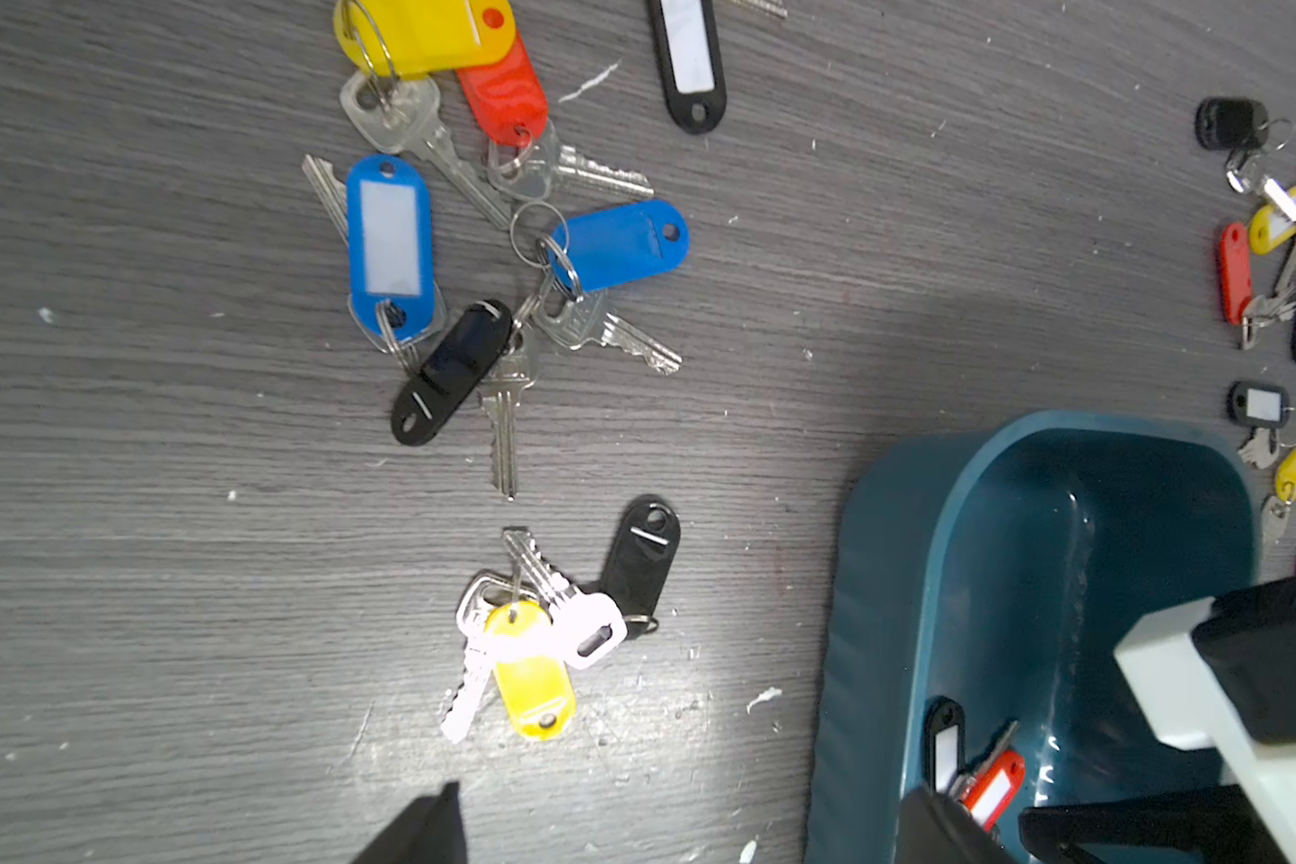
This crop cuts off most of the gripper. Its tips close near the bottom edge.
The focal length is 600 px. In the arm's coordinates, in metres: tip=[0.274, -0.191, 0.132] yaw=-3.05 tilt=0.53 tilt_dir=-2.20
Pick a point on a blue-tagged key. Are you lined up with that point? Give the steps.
Blue-tagged key: at (631, 239)
Where the gripper would land: (542, 627)
Gap right in the image ≈ 0.030 m
Gap up in the image ≈ 0.120 m
Image right, in the arm's axes = (cos(yaw), sin(yaw)) = (cos(-3.05), sin(-3.05)) = (-0.996, -0.091)
Image up, in the arm's axes = (-sin(yaw), cos(yaw)) = (0.091, -0.996)
Move = gap right × image right + gap up × image up = 0.030 × (-0.996, -0.091) + 0.120 × (0.091, -0.996) = (-0.019, -0.122) m
New position = tip + move = (0.274, -0.191) + (-0.019, -0.122) = (0.255, -0.313) m
Distance to move = √((-0.019)² + (-0.122)²) = 0.123 m
Lined up (within 0.02 m)? 0.123 ≥ 0.02, so no
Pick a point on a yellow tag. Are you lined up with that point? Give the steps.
Yellow tag: at (446, 22)
Where the gripper would land: (542, 627)
Gap right in the image ≈ -0.027 m
Gap up in the image ≈ 0.168 m
Image right, in the arm's axes = (cos(yaw), sin(yaw)) = (cos(-3.05), sin(-3.05)) = (-0.996, -0.091)
Image up, in the arm's axes = (-sin(yaw), cos(yaw)) = (0.091, -0.996)
Move = gap right × image right + gap up × image up = -0.027 × (-0.996, -0.091) + 0.168 × (0.091, -0.996) = (0.042, -0.165) m
New position = tip + move = (0.274, -0.191) + (0.042, -0.165) = (0.316, -0.356) m
Distance to move = √(0.042² + (-0.165)²) = 0.170 m
Lined up (within 0.02 m)? 0.170 ≥ 0.02, so no
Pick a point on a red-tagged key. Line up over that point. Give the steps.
Red-tagged key: at (506, 93)
Where the gripper would land: (542, 627)
Gap right in the image ≈ -0.010 m
Gap up in the image ≈ 0.155 m
Image right, in the arm's axes = (cos(yaw), sin(yaw)) = (cos(-3.05), sin(-3.05)) = (-0.996, -0.091)
Image up, in the arm's axes = (-sin(yaw), cos(yaw)) = (0.091, -0.996)
Move = gap right × image right + gap up × image up = -0.010 × (-0.996, -0.091) + 0.155 × (0.091, -0.996) = (0.024, -0.153) m
New position = tip + move = (0.274, -0.191) + (0.024, -0.153) = (0.298, -0.344) m
Distance to move = √(0.024² + (-0.153)²) = 0.155 m
Lined up before the move (within 0.02 m)? 0.155 ≥ 0.02, so no
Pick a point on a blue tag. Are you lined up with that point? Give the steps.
Blue tag: at (386, 187)
Where the gripper would land: (542, 627)
Gap right in the image ≈ -0.044 m
Gap up in the image ≈ 0.127 m
Image right, in the arm's axes = (cos(yaw), sin(yaw)) = (cos(-3.05), sin(-3.05)) = (-0.996, -0.091)
Image up, in the arm's axes = (-sin(yaw), cos(yaw)) = (0.091, -0.996)
Move = gap right × image right + gap up × image up = -0.044 × (-0.996, -0.091) + 0.127 × (0.091, -0.996) = (0.055, -0.122) m
New position = tip + move = (0.274, -0.191) + (0.055, -0.122) = (0.329, -0.313) m
Distance to move = √(0.055² + (-0.122)²) = 0.134 m
Lined up (within 0.02 m)? 0.134 ≥ 0.02, so no
